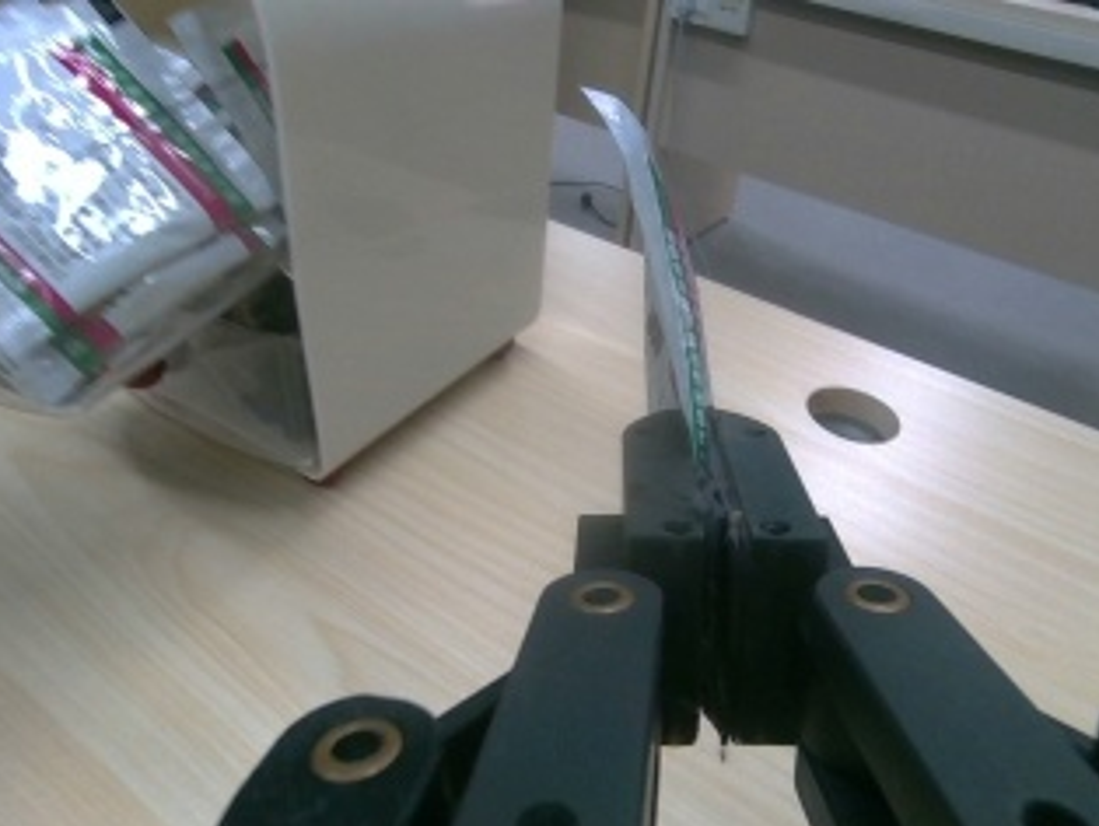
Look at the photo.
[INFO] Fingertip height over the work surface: 15.2 cm
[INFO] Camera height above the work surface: 22.3 cm
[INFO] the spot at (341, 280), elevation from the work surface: 9.5 cm
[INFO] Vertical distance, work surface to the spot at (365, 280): 9.1 cm
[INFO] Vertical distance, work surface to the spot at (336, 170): 13.2 cm
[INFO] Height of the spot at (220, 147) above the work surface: 14.3 cm
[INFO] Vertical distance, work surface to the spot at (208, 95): 15.5 cm
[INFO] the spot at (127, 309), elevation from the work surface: 11.2 cm
